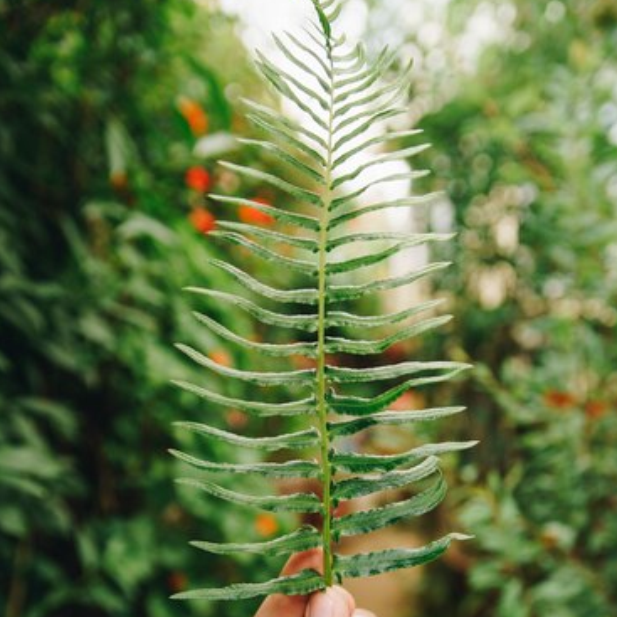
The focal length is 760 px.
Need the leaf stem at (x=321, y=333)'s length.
About 23.6 centimetres.
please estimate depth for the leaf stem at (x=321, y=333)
About 31.5 centimetres.
